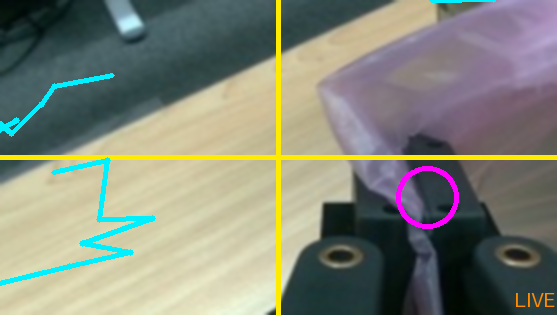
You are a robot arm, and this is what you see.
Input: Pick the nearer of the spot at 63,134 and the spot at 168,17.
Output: spot at 63,134
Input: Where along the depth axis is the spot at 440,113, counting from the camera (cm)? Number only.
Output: 11
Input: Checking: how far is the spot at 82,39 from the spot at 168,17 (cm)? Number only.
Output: 26
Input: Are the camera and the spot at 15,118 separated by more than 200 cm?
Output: No.
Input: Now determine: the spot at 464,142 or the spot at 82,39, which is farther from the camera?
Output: spot at 82,39
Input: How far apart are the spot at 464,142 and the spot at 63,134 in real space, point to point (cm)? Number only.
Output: 140
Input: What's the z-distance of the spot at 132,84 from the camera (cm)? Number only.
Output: 146
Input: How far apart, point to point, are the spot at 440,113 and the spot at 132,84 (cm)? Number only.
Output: 143
